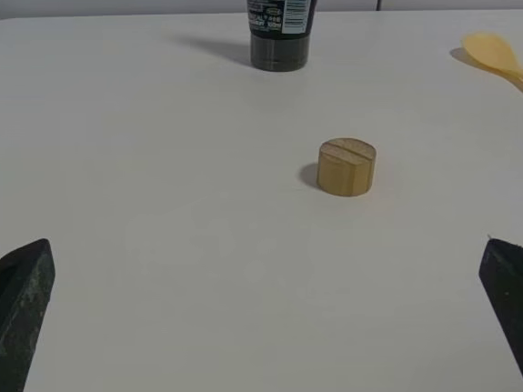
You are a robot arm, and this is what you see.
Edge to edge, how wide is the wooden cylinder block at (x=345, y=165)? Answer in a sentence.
Edge to edge, the wooden cylinder block at (x=345, y=165) spans 31 mm.
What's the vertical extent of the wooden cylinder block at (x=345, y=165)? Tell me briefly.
The wooden cylinder block at (x=345, y=165) stands 22 mm high.
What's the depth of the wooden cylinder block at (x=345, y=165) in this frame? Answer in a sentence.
Seen from the camera, the wooden cylinder block at (x=345, y=165) lies at a depth of 325 mm.
